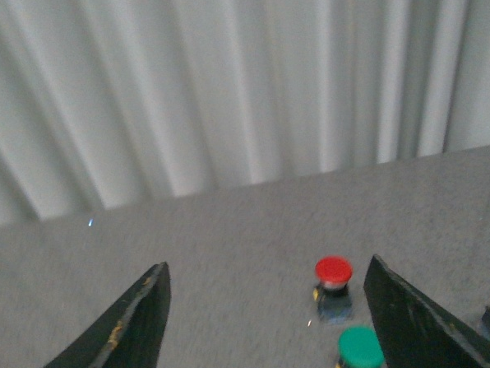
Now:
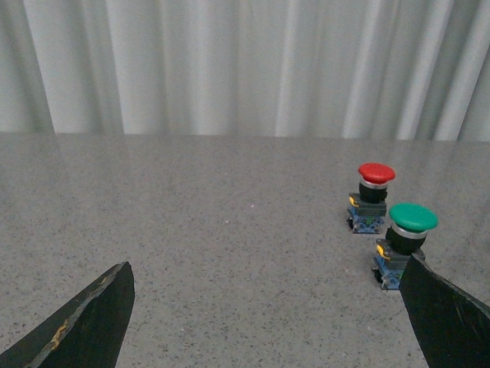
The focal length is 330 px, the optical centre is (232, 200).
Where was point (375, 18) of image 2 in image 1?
[328, 57]
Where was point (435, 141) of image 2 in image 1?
[418, 157]
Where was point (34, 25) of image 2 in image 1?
out of view
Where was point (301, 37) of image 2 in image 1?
[256, 89]
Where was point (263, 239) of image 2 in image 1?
[233, 348]
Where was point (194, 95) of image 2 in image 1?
[163, 161]
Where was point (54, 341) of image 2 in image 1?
on the gripper
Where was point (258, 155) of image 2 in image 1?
[234, 217]
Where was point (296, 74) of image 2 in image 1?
[259, 124]
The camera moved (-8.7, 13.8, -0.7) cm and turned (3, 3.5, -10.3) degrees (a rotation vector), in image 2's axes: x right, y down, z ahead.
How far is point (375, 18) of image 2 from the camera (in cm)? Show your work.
In image 1: (328, 57)
Lens distortion: small
Without the rotation = (328, 57) rotated by (-3, -3.5, 10.3) degrees = (326, 96)
Disparity in y = 96 - 18 = 78 px
Pixels from centre = 96 - 200 = -104 px
Depth = (focal length * move down - pixels from centre * move ahead) / disparity = (330 * 13.8 - (-104) * (-0.7)) / 78 = (4554 - 72.8) / 78 = 4481.2 / 78 = 57.5 cm
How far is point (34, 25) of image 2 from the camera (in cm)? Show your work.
In image 1: out of view, so can't triangulate
Depth ~ 57.9 cm
